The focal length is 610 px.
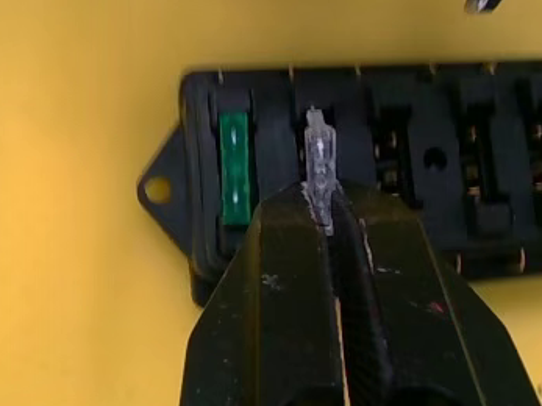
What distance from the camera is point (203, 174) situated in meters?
0.11

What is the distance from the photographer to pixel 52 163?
0.412 ft

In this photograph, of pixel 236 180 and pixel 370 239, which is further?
pixel 236 180

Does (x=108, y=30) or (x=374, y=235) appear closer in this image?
(x=374, y=235)

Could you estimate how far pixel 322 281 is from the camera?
6.9cm

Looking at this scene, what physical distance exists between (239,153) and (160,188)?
28 millimetres

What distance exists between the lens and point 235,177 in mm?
107

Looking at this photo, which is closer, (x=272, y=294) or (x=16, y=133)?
(x=272, y=294)

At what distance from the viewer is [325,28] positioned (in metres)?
0.14

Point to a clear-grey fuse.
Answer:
(314, 146)

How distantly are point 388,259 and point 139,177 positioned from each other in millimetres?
70

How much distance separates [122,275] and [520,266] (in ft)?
0.27

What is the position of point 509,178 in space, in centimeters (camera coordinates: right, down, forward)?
(4.7, -0.5, 12.0)

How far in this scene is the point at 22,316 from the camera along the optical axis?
0.401 feet

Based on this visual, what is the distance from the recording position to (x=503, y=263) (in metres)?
0.13

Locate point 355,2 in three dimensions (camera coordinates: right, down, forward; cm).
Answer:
(2.0, -4.7, 14.2)

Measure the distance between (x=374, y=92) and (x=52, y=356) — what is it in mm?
81

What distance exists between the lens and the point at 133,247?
127 millimetres
